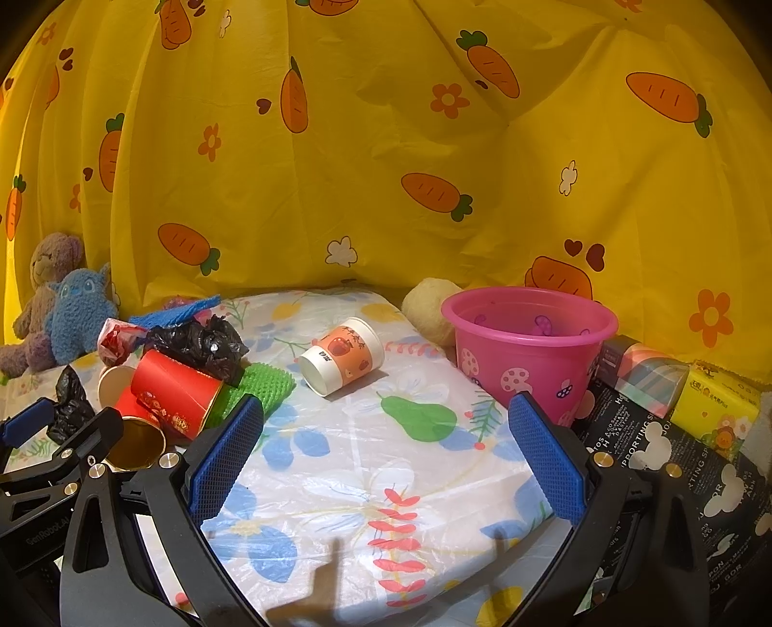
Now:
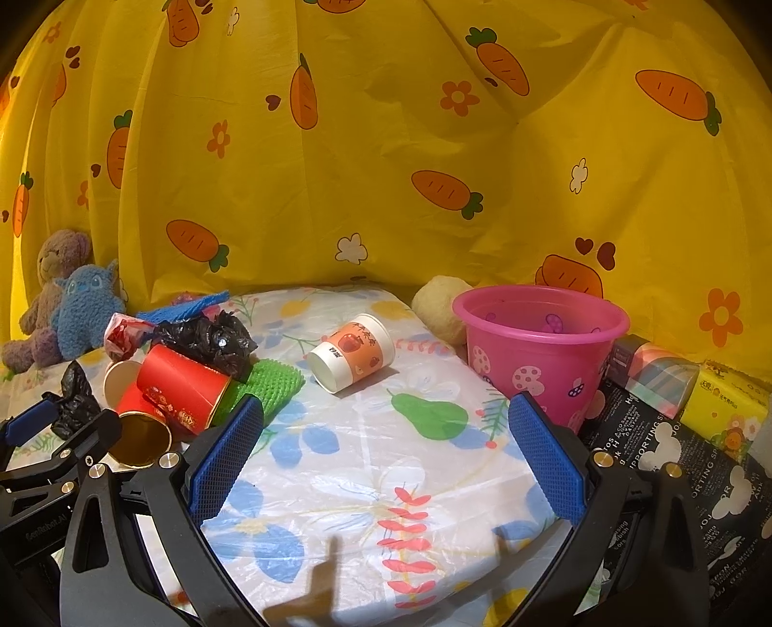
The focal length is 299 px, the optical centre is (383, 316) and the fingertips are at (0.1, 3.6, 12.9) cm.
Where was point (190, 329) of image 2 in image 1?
[183, 334]
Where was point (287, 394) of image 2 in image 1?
[279, 397]
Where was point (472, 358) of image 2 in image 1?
[460, 360]
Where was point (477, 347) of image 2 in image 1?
[466, 349]
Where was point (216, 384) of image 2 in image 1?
[208, 388]
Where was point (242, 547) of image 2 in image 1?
[237, 548]
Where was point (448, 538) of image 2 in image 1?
[438, 538]
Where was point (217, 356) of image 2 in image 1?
[209, 361]
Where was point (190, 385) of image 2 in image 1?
[183, 389]
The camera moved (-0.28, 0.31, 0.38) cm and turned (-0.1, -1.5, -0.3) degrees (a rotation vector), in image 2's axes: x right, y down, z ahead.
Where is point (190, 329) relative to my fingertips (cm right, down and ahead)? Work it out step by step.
Match in image 1: (183, 334)
Lens distortion: too large to triangulate
Estimated depth: about 28.6 cm
Right of the camera: about -21.8 cm
Down from the camera: about 1.5 cm
Offset = (right, down, depth) - fingertips = (-21.8, 1.5, 28.6) - (0.1, 3.6, 12.9) = (-21.9, -2.1, 15.7) cm
Would closing now pinch that exact spot? no
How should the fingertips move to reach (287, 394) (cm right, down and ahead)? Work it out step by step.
Match in image 1: (279, 397)
Lens distortion: small
Without the rotation = (279, 397) rotated by (0.1, 1.5, 0.3) degrees = (287, 395)
Shift in y = 395 - 394 = 1 px, too small to triangulate
Estimated depth: about 30.4 cm
Right of the camera: about -10.4 cm
Down from the camera: about 8.5 cm
Offset = (right, down, depth) - fingertips = (-10.4, 8.5, 30.4) - (0.1, 3.6, 12.9) = (-10.5, 4.9, 17.5) cm
Would closing now pinch that exact spot? no
